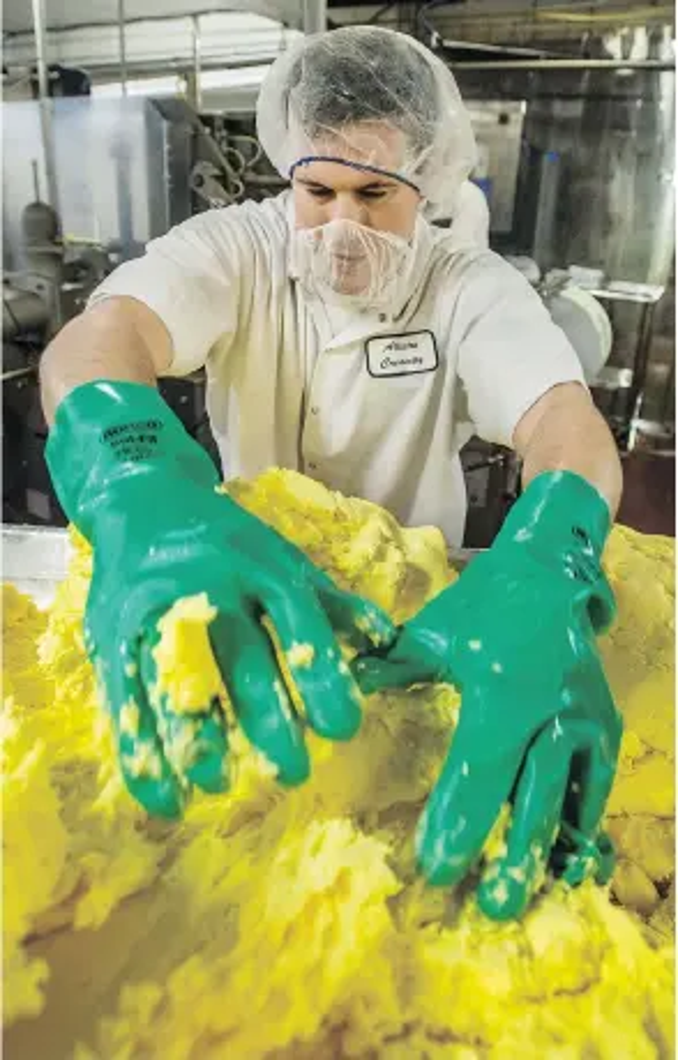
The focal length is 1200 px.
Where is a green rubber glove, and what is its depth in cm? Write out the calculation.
Location: (520, 699)
Edge pixels: (501, 915), (538, 478)
Size in pixels = sqrt((538 - 501)^2 + (915 - 478)^2) = 439 px
Real size: about 31.9 cm
Depth = focal length * real size / size in pixels = 1200 * 31.9 / 439 = 87.2 cm
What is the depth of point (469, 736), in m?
0.849
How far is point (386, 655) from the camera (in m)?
0.885
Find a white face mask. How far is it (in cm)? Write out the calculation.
Location: (351, 263)
Edge pixels: (294, 254), (407, 270)
Size in pixels = sqrt((407 - 294)^2 + (270 - 254)^2) = 114 px
Real size: about 12.3 cm
Depth = focal length * real size / size in pixels = 1200 * 12.3 / 114 = 129.5 cm
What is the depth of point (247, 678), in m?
0.831
